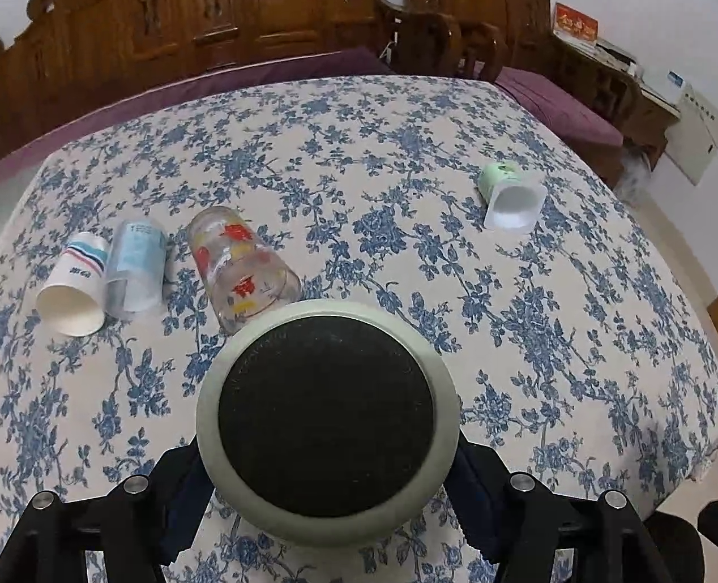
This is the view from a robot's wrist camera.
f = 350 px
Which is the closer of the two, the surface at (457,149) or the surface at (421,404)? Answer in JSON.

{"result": "surface at (421,404)"}

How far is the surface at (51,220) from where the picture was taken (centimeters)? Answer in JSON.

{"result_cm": 34.8}

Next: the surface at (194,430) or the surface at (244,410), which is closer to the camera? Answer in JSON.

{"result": "surface at (244,410)"}

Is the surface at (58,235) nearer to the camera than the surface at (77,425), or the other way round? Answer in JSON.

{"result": "surface at (77,425)"}

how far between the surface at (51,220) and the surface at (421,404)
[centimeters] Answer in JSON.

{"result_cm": 54.3}

